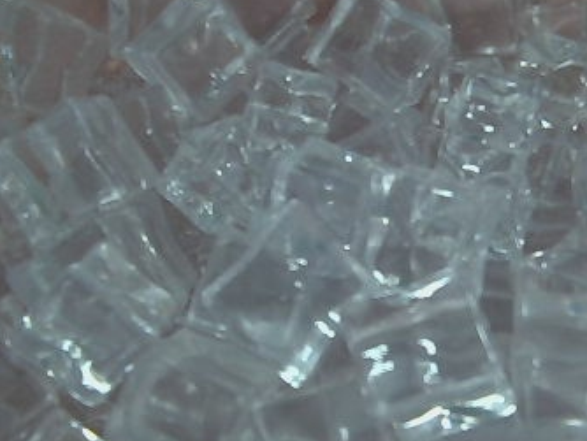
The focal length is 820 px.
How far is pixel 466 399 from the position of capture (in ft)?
0.47

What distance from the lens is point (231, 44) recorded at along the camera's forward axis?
19.8 cm

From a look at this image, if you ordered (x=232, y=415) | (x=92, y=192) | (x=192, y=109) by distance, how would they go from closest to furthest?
1. (x=232, y=415)
2. (x=92, y=192)
3. (x=192, y=109)

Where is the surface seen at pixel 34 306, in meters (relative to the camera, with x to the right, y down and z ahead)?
(-0.047, 0.016, 0.151)

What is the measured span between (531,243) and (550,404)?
0.143ft

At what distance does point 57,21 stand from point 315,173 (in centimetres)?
7.0

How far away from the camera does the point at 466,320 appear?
146 mm

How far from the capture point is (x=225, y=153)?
0.601ft

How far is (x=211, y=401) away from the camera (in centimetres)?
14.7

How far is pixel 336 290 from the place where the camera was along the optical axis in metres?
0.15

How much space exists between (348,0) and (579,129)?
0.06 m

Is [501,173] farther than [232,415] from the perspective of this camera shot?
Yes

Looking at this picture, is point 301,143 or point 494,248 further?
point 301,143

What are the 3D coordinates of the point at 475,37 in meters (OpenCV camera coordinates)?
(0.048, -0.048, 0.214)

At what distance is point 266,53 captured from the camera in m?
0.20

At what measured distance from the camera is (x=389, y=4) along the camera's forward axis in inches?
7.79

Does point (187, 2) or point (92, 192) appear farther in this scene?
point (187, 2)

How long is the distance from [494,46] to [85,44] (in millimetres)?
103

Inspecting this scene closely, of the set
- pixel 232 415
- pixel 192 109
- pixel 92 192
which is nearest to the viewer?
pixel 232 415

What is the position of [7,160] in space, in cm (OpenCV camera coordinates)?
(-5.7, -1.2, 16.7)

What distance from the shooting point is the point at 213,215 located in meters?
0.17

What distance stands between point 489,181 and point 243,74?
6.3 cm

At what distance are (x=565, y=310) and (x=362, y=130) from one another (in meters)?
0.07
